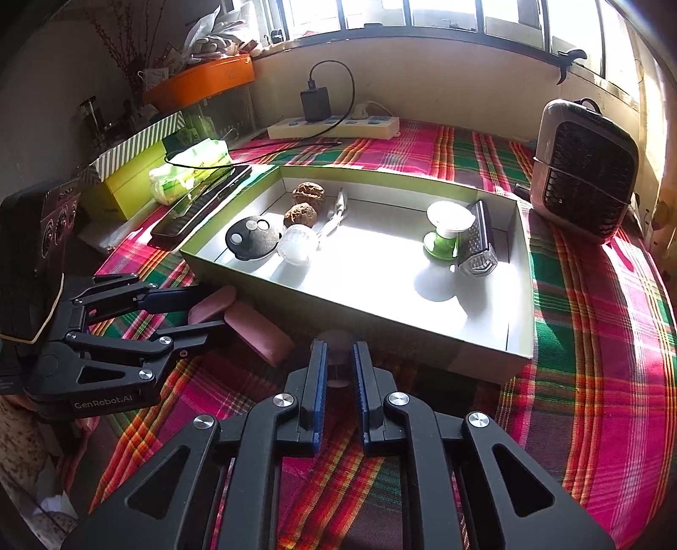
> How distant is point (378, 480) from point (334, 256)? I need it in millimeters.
approx. 156mm
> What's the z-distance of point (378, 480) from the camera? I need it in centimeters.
approx. 9.9cm
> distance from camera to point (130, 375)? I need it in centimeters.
approx. 8.5cm
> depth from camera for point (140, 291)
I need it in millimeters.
approx. 144mm
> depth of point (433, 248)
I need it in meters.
approx. 0.187m
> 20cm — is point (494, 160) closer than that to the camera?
nope
